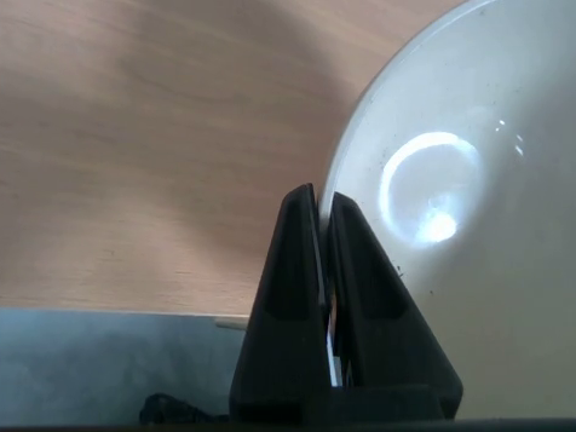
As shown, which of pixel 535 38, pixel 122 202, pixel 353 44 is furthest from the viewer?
pixel 353 44

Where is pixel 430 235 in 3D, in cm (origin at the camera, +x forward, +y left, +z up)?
(16.1, -5.8, -0.8)

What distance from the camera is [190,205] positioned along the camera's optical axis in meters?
0.18

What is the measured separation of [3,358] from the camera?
0.76 m

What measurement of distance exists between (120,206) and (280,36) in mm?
136

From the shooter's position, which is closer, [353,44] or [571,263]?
[571,263]

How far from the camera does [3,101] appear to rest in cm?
15.1

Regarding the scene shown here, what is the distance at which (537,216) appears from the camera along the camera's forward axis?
0.15 metres

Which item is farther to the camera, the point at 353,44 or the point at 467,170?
the point at 353,44

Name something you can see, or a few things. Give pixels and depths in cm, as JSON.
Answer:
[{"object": "big pale bowl", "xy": [510, 179], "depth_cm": 15.7}]

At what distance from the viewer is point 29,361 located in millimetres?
774

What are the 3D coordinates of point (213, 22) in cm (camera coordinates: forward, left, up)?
(20.8, 3.9, 10.2)

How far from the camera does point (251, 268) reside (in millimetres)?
183

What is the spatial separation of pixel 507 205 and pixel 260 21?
163 millimetres

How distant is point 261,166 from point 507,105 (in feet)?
0.36

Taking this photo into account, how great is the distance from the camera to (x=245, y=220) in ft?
0.62

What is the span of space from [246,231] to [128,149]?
0.06m

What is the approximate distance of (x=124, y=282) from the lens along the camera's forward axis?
156 mm
